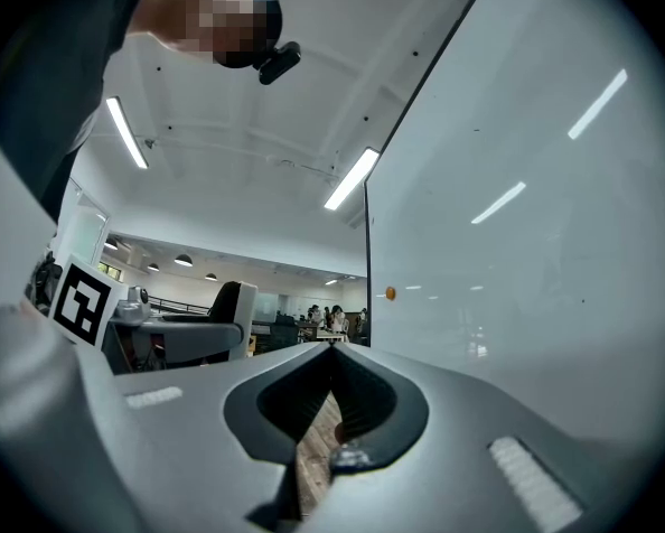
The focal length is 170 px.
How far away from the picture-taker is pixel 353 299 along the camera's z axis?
5.052 meters

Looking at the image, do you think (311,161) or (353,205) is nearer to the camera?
(311,161)

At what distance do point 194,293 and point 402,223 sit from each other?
22.153 feet

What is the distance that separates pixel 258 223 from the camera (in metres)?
3.453

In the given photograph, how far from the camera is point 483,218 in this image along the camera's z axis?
169 mm

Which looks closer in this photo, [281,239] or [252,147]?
[252,147]

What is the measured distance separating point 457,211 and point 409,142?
0.246 metres

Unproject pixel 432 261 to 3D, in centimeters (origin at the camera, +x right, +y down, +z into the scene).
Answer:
(16.8, -0.7, 26.0)

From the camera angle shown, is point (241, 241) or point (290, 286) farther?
point (290, 286)

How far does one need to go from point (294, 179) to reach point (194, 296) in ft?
17.112

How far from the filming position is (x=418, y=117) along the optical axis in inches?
11.18

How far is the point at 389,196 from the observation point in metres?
0.427

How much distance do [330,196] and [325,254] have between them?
1.901 metres

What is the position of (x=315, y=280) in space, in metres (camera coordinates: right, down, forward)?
(-0.533, 0.433, 5.164)

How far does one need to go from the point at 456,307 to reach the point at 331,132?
108.33 inches

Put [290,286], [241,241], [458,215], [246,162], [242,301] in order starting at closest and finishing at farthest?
[242,301]
[458,215]
[246,162]
[241,241]
[290,286]

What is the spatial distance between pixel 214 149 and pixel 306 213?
230.0 centimetres

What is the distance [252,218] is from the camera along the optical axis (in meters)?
3.405

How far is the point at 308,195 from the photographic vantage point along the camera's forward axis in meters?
3.360

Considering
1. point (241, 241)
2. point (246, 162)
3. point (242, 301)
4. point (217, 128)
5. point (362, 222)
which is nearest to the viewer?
point (242, 301)

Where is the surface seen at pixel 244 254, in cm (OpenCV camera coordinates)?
(-189.1, -23.9, 338.5)

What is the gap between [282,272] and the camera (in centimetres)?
517.7

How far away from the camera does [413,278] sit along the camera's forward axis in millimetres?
306
